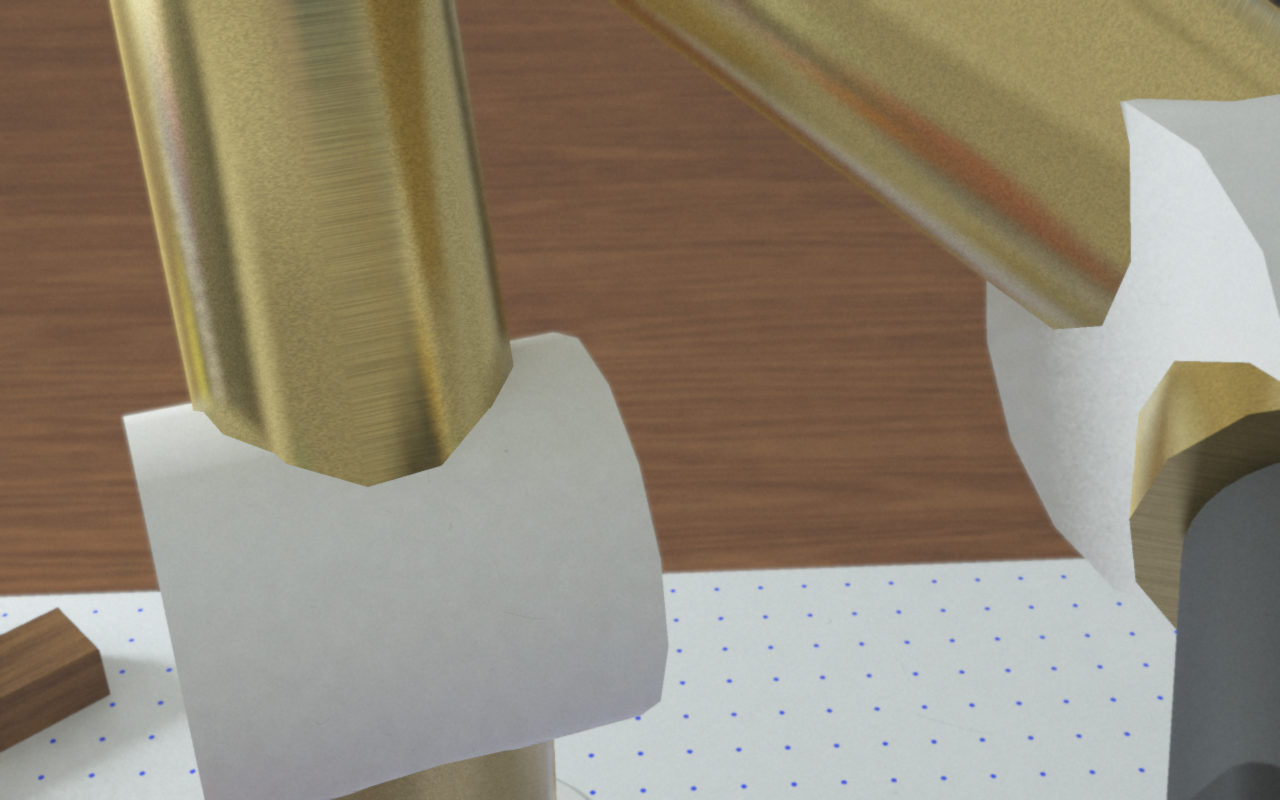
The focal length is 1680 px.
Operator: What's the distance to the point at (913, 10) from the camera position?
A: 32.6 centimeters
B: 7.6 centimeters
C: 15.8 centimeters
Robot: A
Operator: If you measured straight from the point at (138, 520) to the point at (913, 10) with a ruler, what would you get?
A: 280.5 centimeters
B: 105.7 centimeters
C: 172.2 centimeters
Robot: C
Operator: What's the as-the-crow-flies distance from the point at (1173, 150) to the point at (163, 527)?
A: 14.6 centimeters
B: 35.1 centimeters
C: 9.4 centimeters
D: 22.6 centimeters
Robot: D
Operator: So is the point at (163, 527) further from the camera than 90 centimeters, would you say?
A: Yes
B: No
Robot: B
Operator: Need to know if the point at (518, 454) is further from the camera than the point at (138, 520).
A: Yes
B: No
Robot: B
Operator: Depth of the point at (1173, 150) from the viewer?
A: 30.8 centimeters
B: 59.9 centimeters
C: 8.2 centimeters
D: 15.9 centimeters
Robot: A
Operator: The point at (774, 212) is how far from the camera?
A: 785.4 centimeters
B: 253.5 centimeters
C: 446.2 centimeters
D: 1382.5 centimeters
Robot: B
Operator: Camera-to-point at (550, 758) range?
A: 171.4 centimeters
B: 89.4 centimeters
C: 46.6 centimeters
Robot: C
